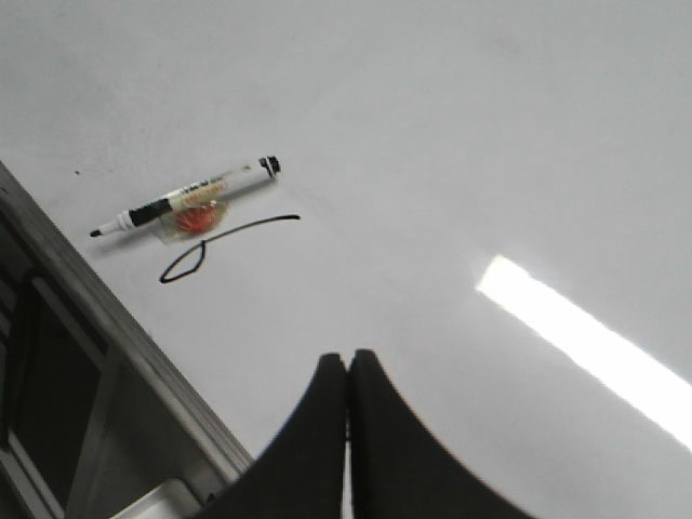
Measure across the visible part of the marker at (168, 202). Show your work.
True size ≈ 13.7 cm
Edges: (99, 227), (278, 164)
Apparent size = √((278 − 99)² + (227 − 164)²) = 190 px
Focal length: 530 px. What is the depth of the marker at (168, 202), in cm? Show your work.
Depth = focal length × true size ÷ apparent size = 530 × 13.7 ÷ 190 = 38.2 cm
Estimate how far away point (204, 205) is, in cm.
38.4
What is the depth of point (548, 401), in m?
0.311
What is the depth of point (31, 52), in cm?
48.1
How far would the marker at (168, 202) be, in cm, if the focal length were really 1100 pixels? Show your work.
Depth = focal length × true size ÷ apparent size = 1100 × 13.7 ÷ 190 = 79.3 cm
